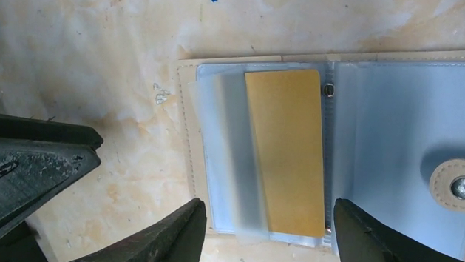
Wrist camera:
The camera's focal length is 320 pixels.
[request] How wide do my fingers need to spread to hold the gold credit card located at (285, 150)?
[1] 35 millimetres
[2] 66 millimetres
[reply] [1]
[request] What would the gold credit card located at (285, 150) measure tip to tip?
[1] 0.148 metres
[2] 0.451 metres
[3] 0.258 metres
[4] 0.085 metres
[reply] [4]
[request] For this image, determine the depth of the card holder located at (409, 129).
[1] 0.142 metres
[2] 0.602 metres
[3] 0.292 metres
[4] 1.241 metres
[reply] [1]
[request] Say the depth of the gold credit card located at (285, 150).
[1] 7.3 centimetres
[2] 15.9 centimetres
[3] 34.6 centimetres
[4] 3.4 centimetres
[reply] [2]
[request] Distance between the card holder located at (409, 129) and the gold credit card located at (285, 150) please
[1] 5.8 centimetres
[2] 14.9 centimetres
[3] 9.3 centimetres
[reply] [1]
